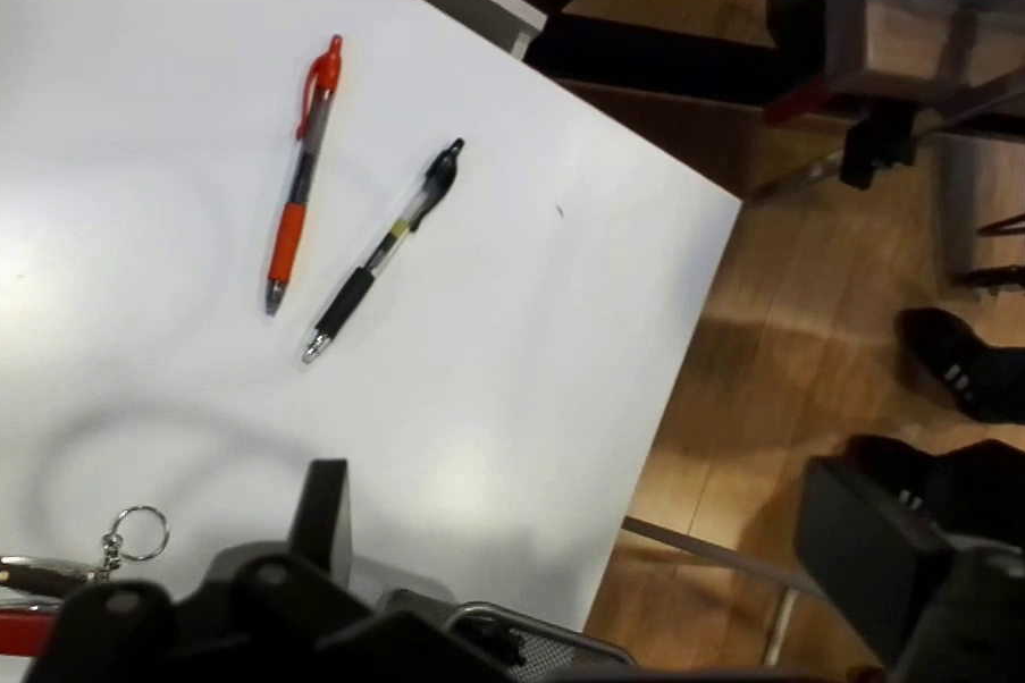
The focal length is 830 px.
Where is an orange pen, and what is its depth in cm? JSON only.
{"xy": [321, 82], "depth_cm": 41.7}
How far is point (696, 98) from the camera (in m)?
1.361
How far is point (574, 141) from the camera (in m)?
0.470
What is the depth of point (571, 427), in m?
0.464
